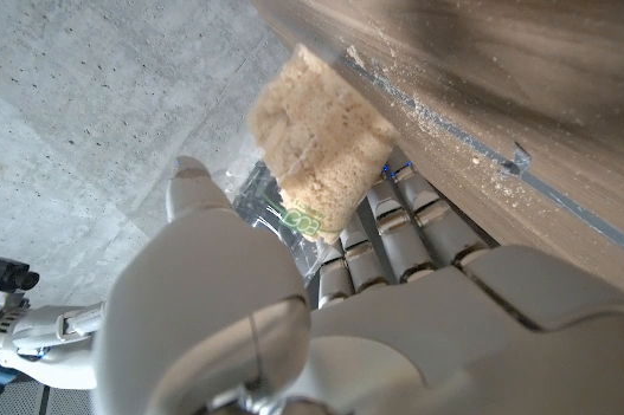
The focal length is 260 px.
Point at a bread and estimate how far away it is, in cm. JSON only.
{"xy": [315, 149], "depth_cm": 11.7}
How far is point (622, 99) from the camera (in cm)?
9.6
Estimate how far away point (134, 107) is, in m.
0.745
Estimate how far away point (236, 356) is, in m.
0.044
